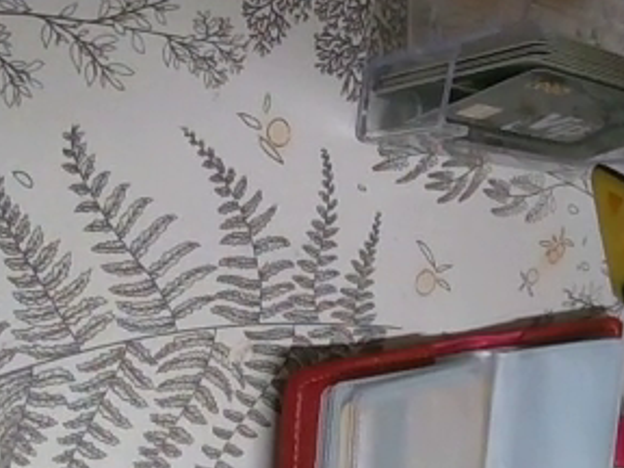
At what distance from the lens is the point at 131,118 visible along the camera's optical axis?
0.193m

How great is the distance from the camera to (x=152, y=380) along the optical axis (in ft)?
0.682

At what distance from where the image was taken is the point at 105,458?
20.3 cm

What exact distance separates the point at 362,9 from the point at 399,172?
0.049 metres

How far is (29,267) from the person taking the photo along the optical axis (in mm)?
184

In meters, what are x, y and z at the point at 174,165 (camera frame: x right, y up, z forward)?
(-0.033, 0.017, 0.202)

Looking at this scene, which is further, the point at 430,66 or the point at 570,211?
the point at 570,211

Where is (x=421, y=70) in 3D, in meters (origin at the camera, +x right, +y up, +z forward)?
(0.029, 0.043, 0.220)

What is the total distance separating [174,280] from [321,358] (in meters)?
0.055

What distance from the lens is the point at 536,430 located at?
29.2cm

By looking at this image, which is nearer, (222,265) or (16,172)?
(16,172)

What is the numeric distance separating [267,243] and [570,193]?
132 millimetres

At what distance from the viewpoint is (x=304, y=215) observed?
0.229 metres

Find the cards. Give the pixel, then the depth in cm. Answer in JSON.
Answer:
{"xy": [527, 96], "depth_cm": 21.6}

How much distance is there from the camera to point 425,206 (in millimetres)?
257

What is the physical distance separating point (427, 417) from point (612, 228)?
0.262 ft

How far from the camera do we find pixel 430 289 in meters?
0.264

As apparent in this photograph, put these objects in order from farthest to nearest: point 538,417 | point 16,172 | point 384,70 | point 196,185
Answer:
1. point 538,417
2. point 384,70
3. point 196,185
4. point 16,172
